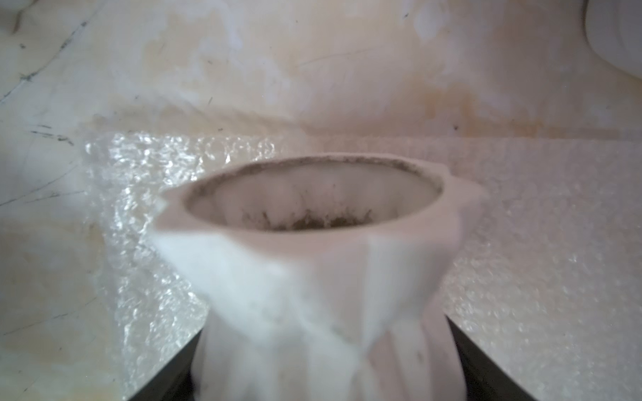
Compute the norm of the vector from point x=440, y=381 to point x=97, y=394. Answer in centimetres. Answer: Roughly 19.0 cm
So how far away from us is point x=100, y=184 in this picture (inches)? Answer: Roughly 4.6 in
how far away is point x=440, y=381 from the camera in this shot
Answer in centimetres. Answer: Roughly 6.0 cm
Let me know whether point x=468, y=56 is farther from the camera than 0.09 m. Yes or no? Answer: Yes
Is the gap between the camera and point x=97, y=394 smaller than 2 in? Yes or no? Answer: No
